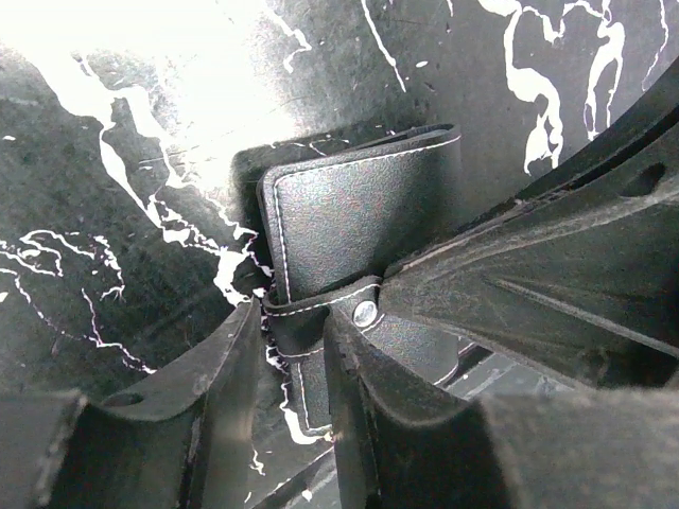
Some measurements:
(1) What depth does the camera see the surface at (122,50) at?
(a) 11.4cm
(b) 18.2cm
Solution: a
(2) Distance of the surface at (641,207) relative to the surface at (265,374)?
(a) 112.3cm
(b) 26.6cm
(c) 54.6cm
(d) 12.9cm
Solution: d
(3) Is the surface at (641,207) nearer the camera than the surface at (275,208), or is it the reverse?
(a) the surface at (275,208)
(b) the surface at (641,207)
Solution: b
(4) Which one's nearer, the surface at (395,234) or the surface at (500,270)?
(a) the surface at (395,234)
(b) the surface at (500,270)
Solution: b
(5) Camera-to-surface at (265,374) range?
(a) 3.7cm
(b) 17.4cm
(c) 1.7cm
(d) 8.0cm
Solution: b
